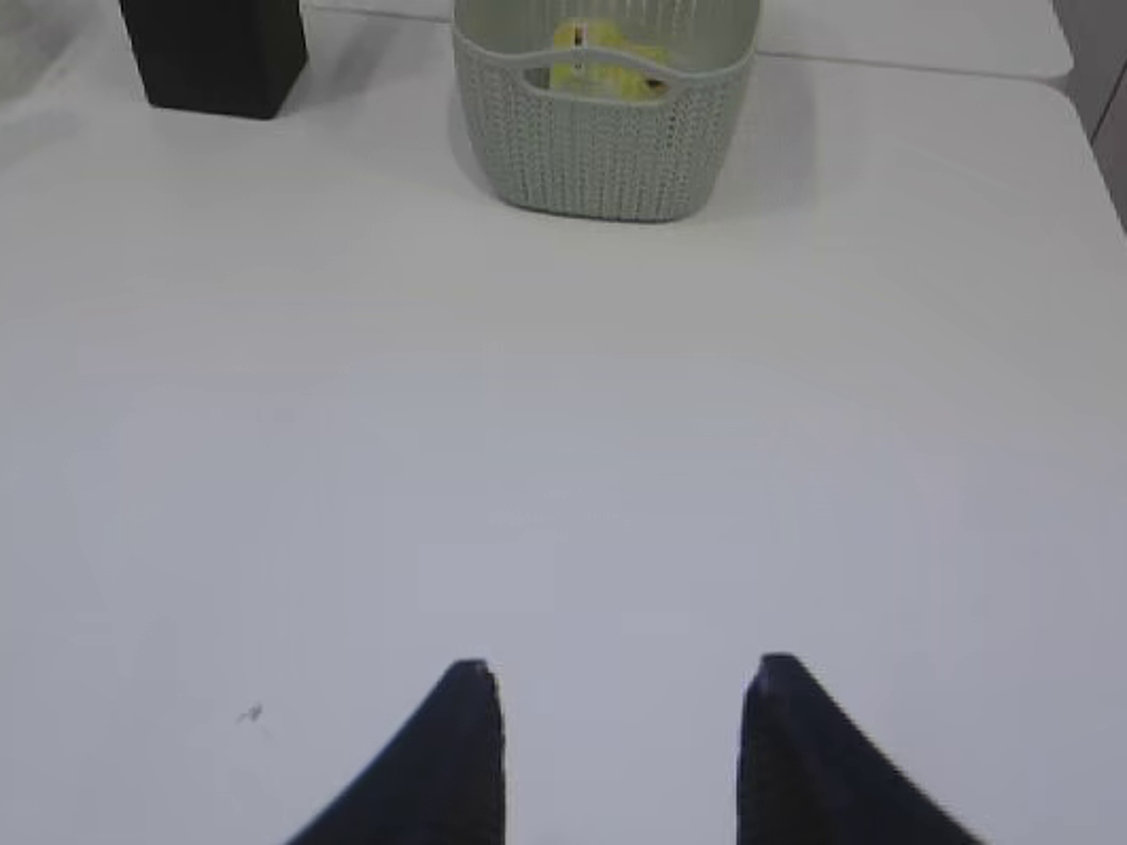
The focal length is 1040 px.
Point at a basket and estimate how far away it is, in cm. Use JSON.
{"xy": [567, 153], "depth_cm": 51.9}
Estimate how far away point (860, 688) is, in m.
0.383
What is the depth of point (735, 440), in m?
0.460
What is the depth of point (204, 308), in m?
0.492
